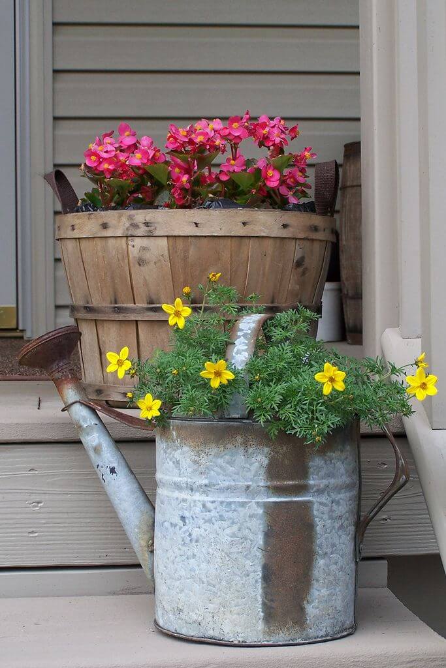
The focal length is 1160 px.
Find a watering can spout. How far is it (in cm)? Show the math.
Pixel: (96, 441)
Edges: (45, 334), (151, 581)
Apparent span = sqrt((151 - 45)^2 + (581 - 334)^2) = 269 px
Physical span: about 29.7 cm
Distance from the camera = focal length * physical span / apparent span = 1160 * 29.7 / 269 = 128.1 cm
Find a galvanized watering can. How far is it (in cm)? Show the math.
Pixel: (233, 516)
Edges: (25, 347), (354, 614)
Apparent span = sqrt((354 - 25)^2 + (614 - 347)^2) = 424 px
Physical span: about 43.4 cm
Distance from the camera = focal length * physical span / apparent span = 1160 * 43.4 / 424 = 118.7 cm
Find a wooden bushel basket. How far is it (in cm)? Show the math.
Pixel: (179, 259)
Edges: (72, 299), (332, 225)
Apparent span = sqrt((332 - 72)^2 + (299 - 225)^2) = 270 px
Physical span: about 33.5 cm
Distance from the camera = focal length * physical span / apparent span = 1160 * 33.5 / 270 = 143.9 cm
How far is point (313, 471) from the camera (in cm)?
118.8
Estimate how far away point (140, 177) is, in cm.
149.1
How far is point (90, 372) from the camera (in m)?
1.508
